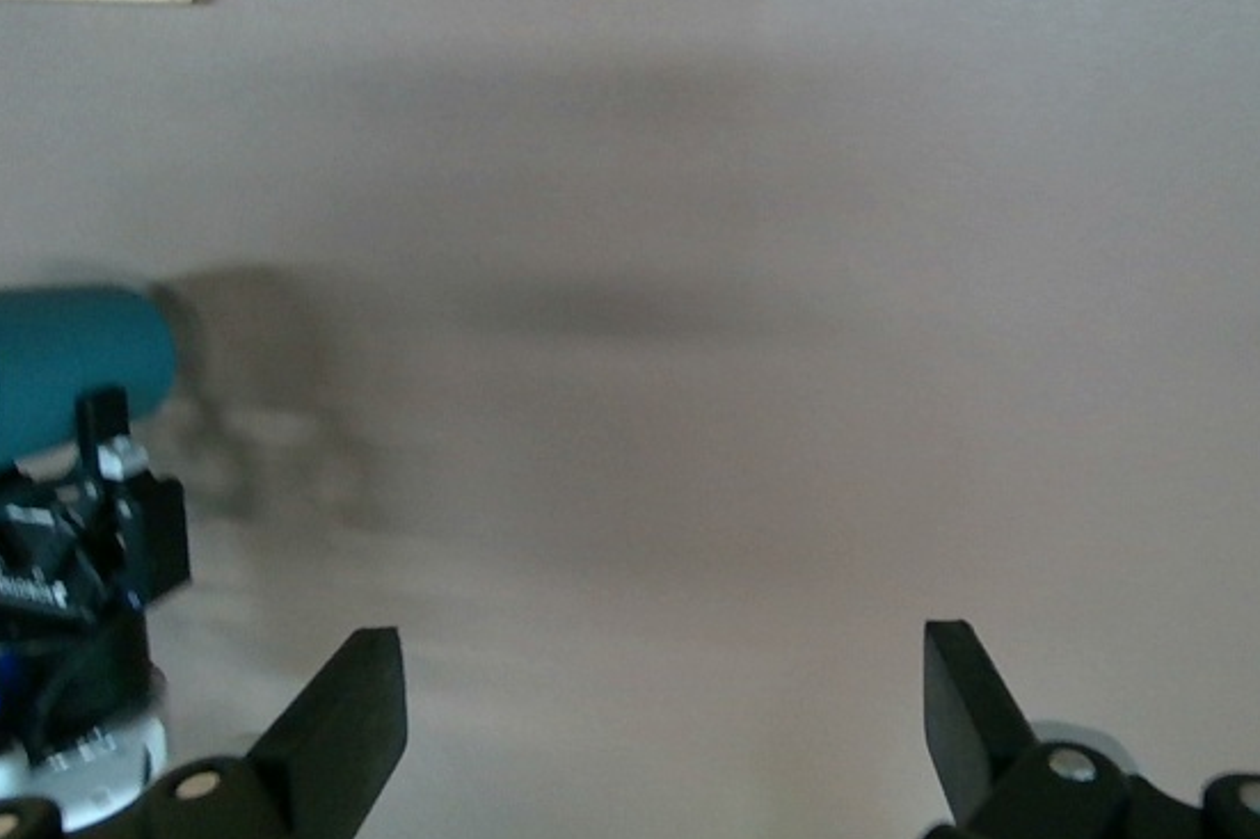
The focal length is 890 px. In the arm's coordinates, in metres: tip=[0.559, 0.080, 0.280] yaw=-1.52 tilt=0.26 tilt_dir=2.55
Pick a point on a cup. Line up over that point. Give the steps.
Cup: at (76, 366)
Spot straight below the gripper: (785, 257)
Gap right in the picture ≈ -0.326 m
Gap up in the picture ≈ -0.042 m
Picture right, in the arm's axes = (cos(yaw), sin(yaw)) = (cos(-1.52), sin(-1.52)) = (0.051, -0.999)
Picture up, in the arm's axes = (-sin(yaw), cos(yaw)) = (0.999, 0.051)
Move = gap right · picture right + gap up · picture up = -0.326 · (0.051, -0.999) + (-0.042) · (0.999, 0.051) = (-0.059, 0.324) m
Target = tip + move = (0.559, 0.080) + (-0.059, 0.324) = (0.500, 0.404) m
Length of the move = √((-0.059)² + 0.324²) = 0.329 m
Lined up before moving (within 0.02 m)? 0.329 ≥ 0.02, so no
